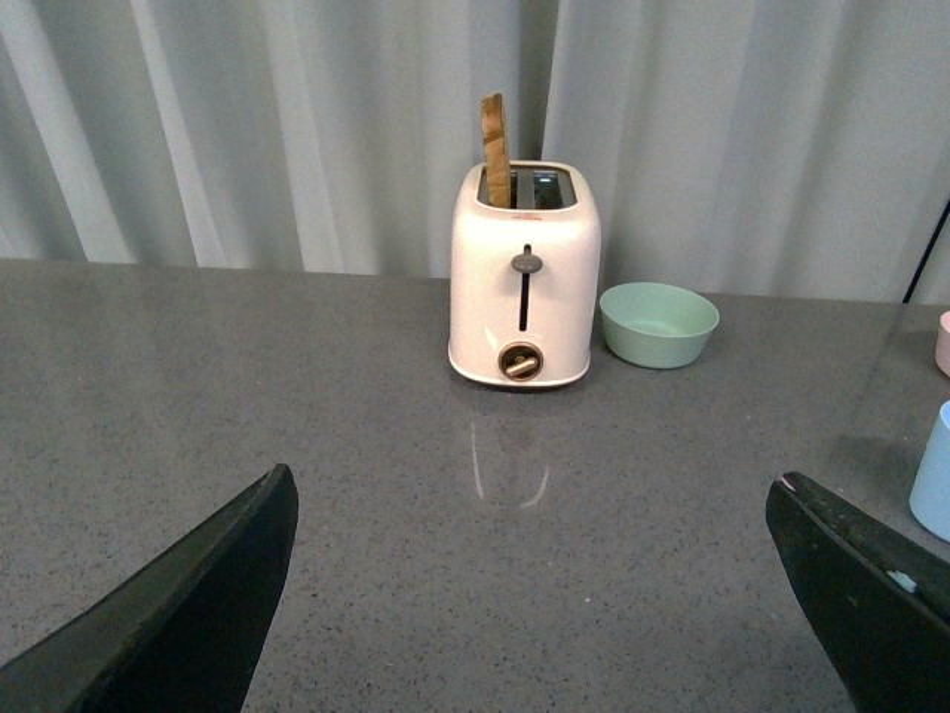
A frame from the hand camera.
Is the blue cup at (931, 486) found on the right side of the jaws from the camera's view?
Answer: Yes.
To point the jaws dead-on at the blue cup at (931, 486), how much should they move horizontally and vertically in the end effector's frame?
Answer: The gripper should go 12.2 in right and 8.2 in down.
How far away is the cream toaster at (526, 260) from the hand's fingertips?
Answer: 14.6 in, roughly.
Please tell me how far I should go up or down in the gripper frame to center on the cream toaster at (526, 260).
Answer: It's 3.5 in down.
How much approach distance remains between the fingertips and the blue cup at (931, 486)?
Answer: 9.2 in along the approach axis.
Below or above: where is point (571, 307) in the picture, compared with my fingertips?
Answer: Point (571, 307) appears above the fingertips in the picture.
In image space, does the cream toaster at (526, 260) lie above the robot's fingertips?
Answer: Yes.
